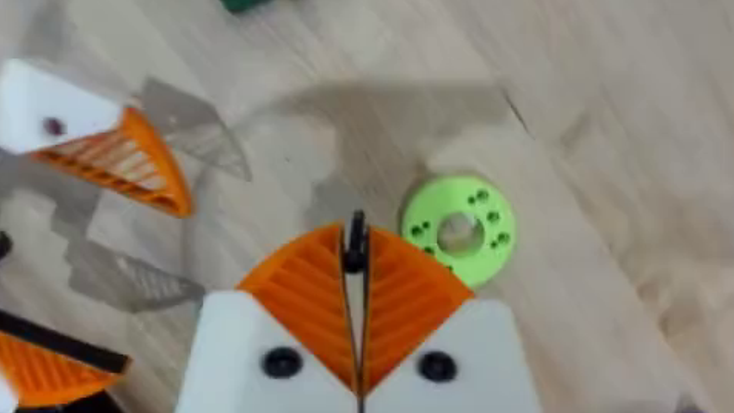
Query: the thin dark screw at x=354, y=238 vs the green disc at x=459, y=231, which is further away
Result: The green disc
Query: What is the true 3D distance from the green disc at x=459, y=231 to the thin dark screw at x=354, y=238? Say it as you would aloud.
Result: Twenty-nine centimetres
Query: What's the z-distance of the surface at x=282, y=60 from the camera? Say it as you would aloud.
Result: Forty-two centimetres
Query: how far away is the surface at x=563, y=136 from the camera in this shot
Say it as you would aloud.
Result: Forty-six centimetres
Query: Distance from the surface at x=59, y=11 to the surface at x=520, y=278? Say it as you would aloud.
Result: Forty-one centimetres
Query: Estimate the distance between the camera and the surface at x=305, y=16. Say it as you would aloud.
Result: Forty-two centimetres
